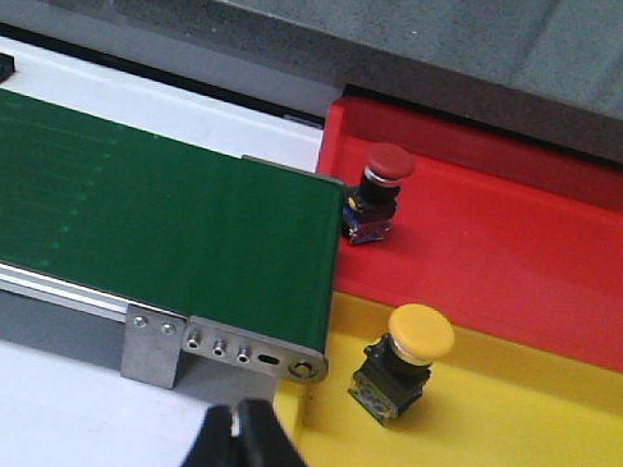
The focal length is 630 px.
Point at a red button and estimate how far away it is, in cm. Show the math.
Location: (390, 161)
Edges: (367, 161), (413, 161)
Size in the image = 413 − 367 = 46 px
Actual size ≈ 3.5 cm
Depth = focal length × actual size / size in the image = 630 × 3.5 / 46 = 47.9 cm
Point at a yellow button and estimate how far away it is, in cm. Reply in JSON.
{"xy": [422, 333], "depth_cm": 35.3}
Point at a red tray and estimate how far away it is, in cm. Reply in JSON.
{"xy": [518, 237], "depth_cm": 55.0}
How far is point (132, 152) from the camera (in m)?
0.422
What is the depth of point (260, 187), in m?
0.423
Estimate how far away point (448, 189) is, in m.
0.577
